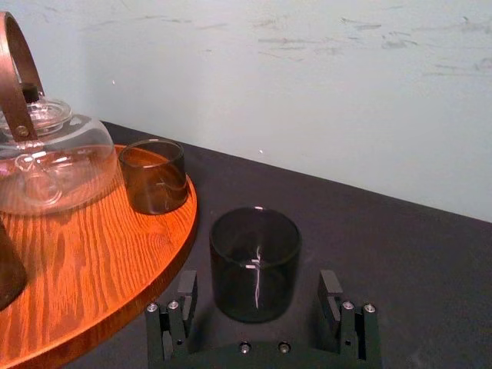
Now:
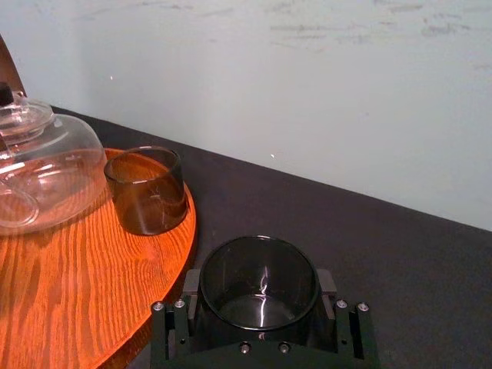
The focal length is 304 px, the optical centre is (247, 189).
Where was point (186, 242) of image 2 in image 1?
[188, 219]
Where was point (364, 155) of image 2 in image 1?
[339, 148]
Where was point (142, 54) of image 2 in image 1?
[144, 61]
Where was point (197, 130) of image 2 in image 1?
[194, 129]
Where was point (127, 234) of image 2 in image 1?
[137, 214]
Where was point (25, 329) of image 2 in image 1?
[59, 283]
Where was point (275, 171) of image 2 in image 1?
[264, 164]
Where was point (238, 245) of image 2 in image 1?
[235, 211]
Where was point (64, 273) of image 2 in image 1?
[86, 243]
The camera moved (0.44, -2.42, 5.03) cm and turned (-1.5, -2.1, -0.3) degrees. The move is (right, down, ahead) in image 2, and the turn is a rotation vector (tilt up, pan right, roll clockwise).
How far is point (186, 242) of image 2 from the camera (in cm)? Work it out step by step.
Same point in image 1: (188, 219)
Lens distortion: small
With the camera's turn undone = (188, 219) rotated by (1.5, 2.1, 0.3) degrees = (199, 211)
Shift in y = 211 - 242 = -31 px
Pixels from centre = 211 - 189 = 22 px
Depth = (focal length × move down - pixels from centre × move ahead) / shift = (304 × (-2.42) - 22 × 5.03) / (-31) = (-735.68 - 110.66) / (-31) = -846.34 / (-31) = 27.3 cm
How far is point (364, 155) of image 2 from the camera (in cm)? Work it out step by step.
Same point in image 1: (339, 148)
Lens distortion: small
With the camera's turn undone = (339, 148) rotated by (1.5, 2.1, 0.3) degrees = (352, 140)
Shift in y = 140 - 155 = -15 px
Pixels from centre = 140 - 189 = -49 px
Depth = (focal length × move down - pixels from centre × move ahead) / shift = (304 × (-2.42) - (-49) × 5.03) / (-15) = (-735.68 - (-246.47)) / (-15) = -489.21 / (-15) = 32.6 cm
